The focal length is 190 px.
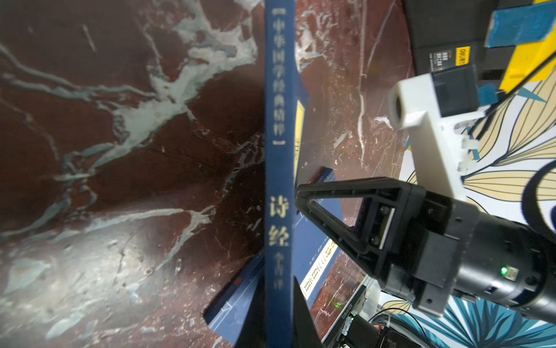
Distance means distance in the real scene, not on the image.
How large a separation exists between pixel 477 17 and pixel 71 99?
42.7cm

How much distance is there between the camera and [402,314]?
0.67m

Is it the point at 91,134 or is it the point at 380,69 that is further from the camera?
the point at 380,69

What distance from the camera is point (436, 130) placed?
134mm

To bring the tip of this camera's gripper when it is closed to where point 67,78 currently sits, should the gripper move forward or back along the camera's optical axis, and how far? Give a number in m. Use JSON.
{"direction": "back", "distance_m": 0.019}

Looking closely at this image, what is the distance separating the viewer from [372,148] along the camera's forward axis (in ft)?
1.09

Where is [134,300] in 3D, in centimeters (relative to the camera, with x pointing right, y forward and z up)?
(-8.4, 11.4, -6.9)

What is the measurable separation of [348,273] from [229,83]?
0.41 m

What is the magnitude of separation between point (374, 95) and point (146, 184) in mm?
308

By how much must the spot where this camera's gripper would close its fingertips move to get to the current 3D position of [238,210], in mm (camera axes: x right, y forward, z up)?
(-31, 58, 23)

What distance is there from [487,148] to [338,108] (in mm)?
466

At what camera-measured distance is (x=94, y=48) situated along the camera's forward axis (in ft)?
0.26

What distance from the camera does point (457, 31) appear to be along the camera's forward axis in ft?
0.94

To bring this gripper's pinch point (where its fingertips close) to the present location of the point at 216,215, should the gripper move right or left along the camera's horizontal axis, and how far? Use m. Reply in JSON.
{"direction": "left", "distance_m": 0.044}

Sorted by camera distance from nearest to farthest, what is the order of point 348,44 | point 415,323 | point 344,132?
point 348,44, point 344,132, point 415,323

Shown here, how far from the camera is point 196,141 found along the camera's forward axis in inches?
4.65

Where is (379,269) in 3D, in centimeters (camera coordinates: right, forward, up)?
(6.9, 13.2, -6.1)

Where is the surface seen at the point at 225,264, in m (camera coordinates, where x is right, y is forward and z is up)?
(-0.042, 0.158, -0.069)

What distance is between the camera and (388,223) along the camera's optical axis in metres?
0.13

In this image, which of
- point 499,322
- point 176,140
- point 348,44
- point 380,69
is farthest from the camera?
point 499,322

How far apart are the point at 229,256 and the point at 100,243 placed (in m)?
0.09

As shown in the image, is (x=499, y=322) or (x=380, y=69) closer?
(x=380, y=69)

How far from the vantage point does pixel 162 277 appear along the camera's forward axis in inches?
4.81

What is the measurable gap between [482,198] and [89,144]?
69.5cm

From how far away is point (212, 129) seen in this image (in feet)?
0.41

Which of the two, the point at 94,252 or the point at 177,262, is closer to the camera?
the point at 94,252

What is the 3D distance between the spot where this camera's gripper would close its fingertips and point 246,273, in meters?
0.09
